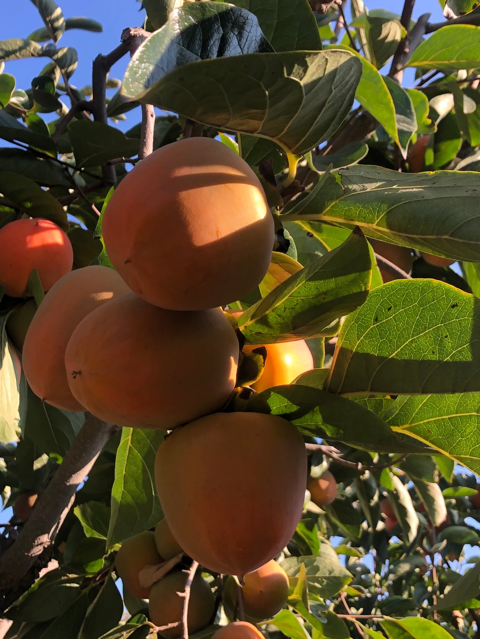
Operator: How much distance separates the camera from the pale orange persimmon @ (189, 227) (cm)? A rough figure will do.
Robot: about 32 cm
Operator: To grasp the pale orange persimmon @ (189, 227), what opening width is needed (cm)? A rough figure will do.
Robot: about 7 cm
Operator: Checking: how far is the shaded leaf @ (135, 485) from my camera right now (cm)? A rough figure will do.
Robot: about 46 cm
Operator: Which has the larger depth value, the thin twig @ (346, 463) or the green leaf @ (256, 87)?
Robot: the thin twig
